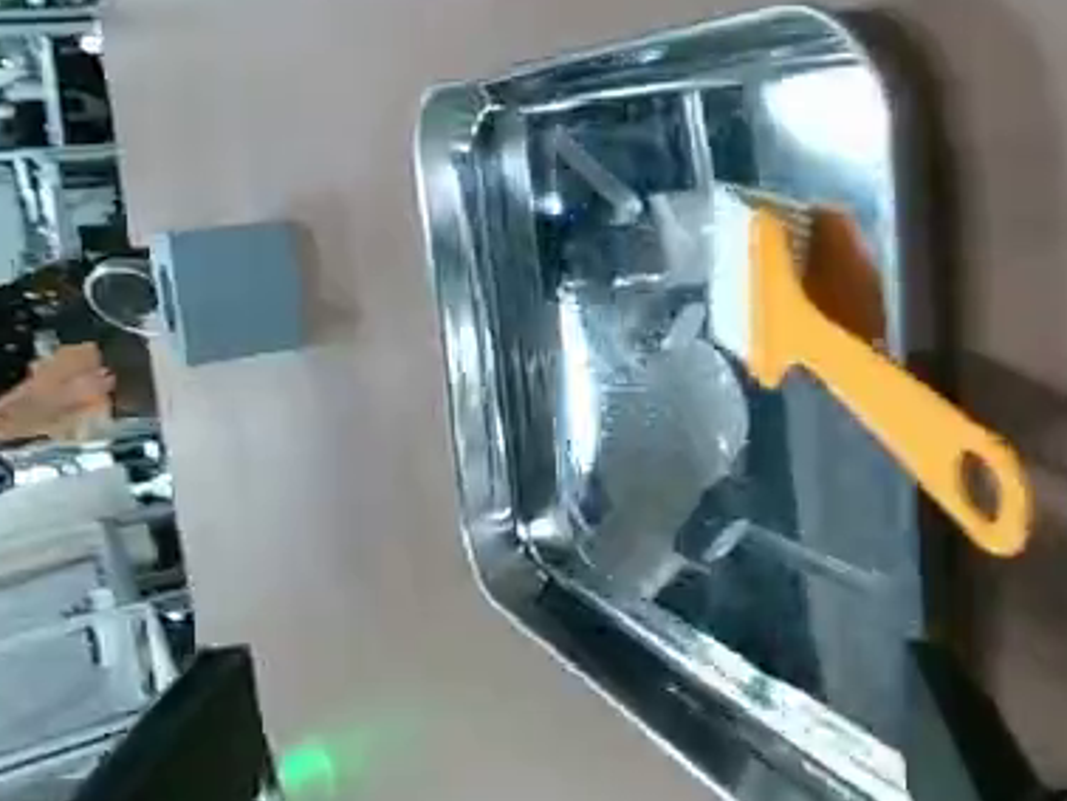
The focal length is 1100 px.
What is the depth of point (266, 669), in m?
1.171
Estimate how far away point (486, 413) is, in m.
0.441
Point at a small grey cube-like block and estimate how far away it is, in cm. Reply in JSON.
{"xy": [230, 280], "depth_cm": 72.2}
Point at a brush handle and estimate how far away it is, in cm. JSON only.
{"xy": [924, 430], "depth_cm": 19.4}
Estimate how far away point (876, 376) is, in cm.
21.1
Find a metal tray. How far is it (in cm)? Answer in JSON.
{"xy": [698, 534], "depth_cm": 33.0}
